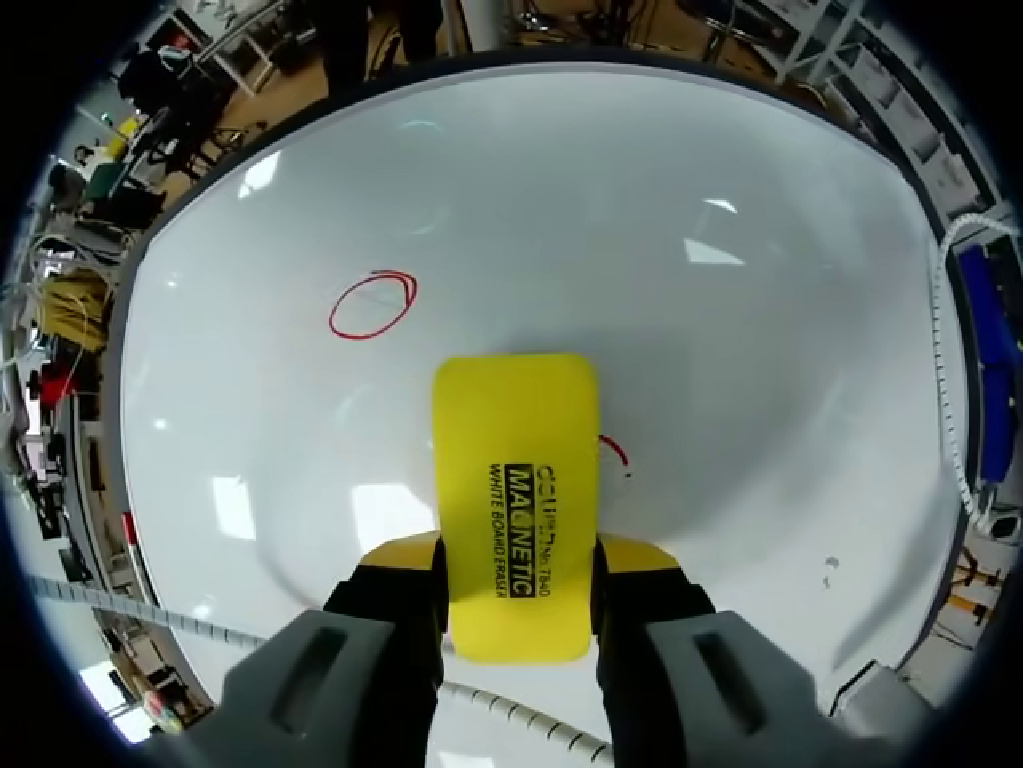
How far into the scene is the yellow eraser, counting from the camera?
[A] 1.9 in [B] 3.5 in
[B] 3.5 in
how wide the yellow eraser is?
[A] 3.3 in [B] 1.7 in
[B] 1.7 in
